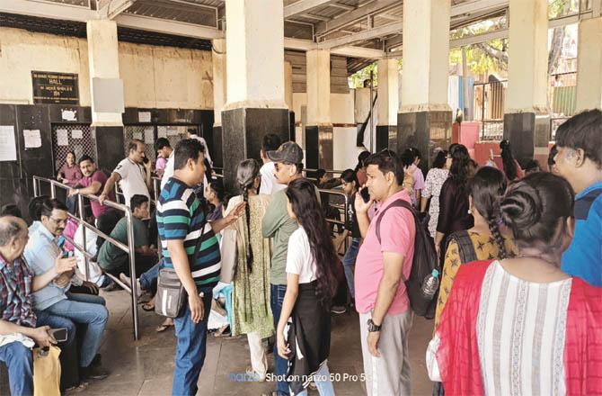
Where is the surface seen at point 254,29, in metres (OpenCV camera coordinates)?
(-0.41, -1.50, 3.86)

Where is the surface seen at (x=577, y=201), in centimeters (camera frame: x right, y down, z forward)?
(104, 1, 164)

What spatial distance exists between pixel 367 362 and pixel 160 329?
2.16 meters

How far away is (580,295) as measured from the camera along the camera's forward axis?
115 cm

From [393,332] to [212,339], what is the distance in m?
1.90

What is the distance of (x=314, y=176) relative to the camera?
9727mm

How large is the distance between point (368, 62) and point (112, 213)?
11.0 m

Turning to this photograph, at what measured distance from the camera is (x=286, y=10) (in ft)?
27.5

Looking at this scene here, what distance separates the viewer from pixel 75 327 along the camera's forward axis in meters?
2.95

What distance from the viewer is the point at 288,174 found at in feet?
9.15

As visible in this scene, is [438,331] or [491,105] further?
[491,105]

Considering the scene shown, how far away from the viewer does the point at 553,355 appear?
117 centimetres

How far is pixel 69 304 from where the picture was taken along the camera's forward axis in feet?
9.61

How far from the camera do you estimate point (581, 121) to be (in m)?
1.71

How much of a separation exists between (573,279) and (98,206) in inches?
213

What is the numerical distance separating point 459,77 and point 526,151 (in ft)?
34.9

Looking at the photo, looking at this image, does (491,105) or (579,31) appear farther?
(491,105)

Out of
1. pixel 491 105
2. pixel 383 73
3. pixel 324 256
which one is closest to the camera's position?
pixel 324 256

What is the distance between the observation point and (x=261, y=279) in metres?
2.96

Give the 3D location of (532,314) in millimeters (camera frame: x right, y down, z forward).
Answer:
(635, 319, 1190)

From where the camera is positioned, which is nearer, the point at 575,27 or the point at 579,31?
the point at 579,31

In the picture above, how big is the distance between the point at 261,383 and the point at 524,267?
2144 mm

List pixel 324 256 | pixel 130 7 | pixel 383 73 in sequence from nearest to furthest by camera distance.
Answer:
pixel 324 256, pixel 130 7, pixel 383 73
